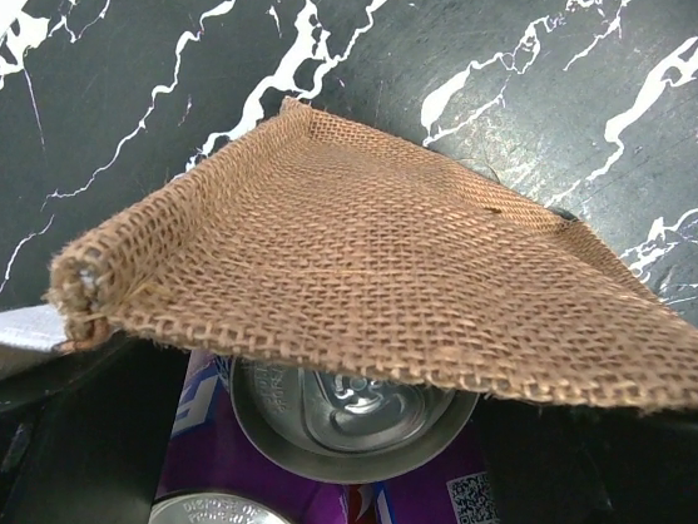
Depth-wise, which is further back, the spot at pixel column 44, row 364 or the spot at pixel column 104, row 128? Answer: The spot at pixel column 104, row 128.
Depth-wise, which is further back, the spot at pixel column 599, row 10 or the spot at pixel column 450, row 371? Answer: The spot at pixel column 599, row 10.
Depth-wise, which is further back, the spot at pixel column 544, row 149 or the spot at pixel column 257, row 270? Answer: The spot at pixel column 544, row 149.
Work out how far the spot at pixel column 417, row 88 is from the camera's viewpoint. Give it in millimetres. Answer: ~193 mm.
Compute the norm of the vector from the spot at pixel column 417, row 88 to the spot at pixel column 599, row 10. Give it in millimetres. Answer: ~71 mm.
